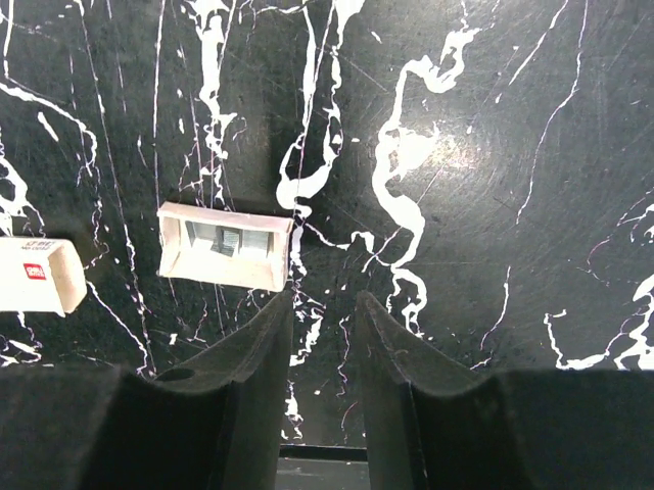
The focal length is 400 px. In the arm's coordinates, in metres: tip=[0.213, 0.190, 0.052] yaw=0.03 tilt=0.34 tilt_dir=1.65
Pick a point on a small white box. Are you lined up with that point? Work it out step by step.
Small white box: pixel (42, 280)
Where the gripper would land: (325, 249)
Error right in the picture ≈ -0.120 m
Error up in the picture ≈ -0.004 m
Picture right, in the arm's axes = (cos(yaw), sin(yaw)) = (cos(0.03), sin(0.03)) = (1.000, 0.030)
Picture up, in the arm's axes = (-sin(yaw), cos(yaw)) = (-0.030, 1.000)
Move = error right * picture right + error up * picture up = -0.120 * (1.000, 0.030) + (-0.004) * (-0.030, 1.000) = (-0.120, -0.008) m
New position = tip + move = (0.213, 0.190) + (-0.120, -0.008) = (0.093, 0.182) m
Distance to move = sqrt((-0.120)^2 + (-0.008)^2) = 0.120 m
Lined up (within 0.02 m)? 0.120 >= 0.02, so no
